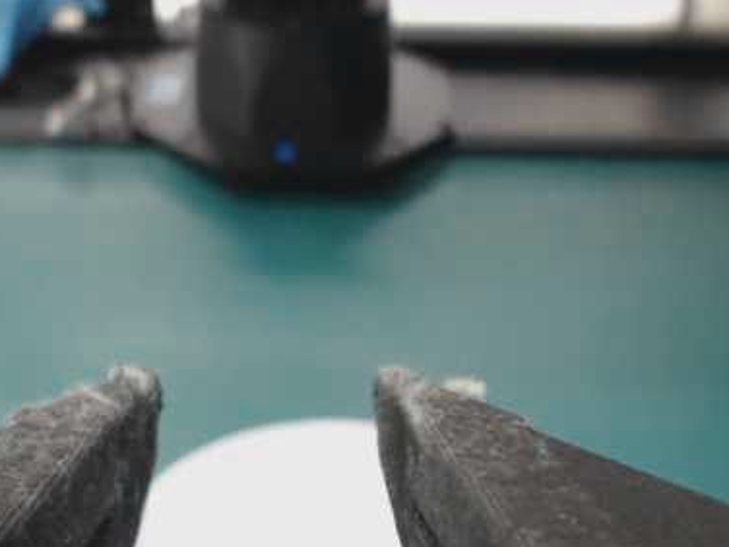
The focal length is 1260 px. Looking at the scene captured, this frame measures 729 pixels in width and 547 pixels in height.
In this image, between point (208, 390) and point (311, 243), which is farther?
point (311, 243)

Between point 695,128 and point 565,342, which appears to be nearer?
point 565,342

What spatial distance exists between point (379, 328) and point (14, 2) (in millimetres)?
369

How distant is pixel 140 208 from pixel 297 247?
0.327ft

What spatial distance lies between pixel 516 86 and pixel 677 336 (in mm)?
307

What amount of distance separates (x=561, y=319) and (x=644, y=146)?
0.670 feet

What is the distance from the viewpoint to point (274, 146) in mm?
741

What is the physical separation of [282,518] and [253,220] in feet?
0.96

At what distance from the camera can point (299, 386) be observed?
0.60m

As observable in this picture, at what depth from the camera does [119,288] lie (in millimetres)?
661

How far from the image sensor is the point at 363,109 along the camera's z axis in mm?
749

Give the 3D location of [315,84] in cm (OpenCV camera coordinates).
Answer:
(-2.8, -10.7, 72.4)

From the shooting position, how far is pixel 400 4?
1046mm

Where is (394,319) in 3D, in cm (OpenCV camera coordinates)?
(1.5, 2.3, 65.0)

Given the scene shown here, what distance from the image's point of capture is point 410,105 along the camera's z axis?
79.8cm

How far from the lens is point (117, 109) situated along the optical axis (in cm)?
81.3

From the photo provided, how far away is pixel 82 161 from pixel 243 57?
0.13 m

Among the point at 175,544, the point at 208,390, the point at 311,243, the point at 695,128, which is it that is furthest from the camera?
the point at 695,128

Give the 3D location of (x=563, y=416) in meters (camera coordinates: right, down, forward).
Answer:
(0.092, 0.066, 0.589)

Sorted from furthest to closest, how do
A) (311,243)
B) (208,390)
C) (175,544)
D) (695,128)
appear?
(695,128), (311,243), (208,390), (175,544)

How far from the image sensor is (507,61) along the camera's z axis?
940 mm

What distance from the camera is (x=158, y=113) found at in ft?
2.57

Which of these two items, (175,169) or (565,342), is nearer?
(565,342)
